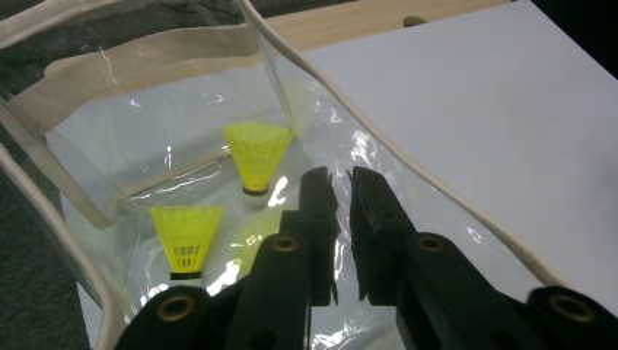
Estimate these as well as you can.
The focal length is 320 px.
[request] What distance is there between point (421,155) and point (518,199) in millimetres?
[reply] About 130 mm.
[request] Is the distance from the camera to point (480,244) greater than the distance to point (266,188)?
[reply] Yes.
[request] Estimate the distance between the camera and point (523,105). I need it in millimetres.
[reply] About 467 mm.
[request] I'd like the distance from the camera to point (518,199). I need it in millimetres.
[reply] About 390 mm.
[request] Distance of point (226,171) from the lens in millimetres?
[reply] About 344 mm.
[request] How far back from the lens is point (51,56) in millimetres?
[reply] About 196 mm.
[request] How far is point (226,171) located from point (266,188) in millimetres?
[reply] About 62 mm.
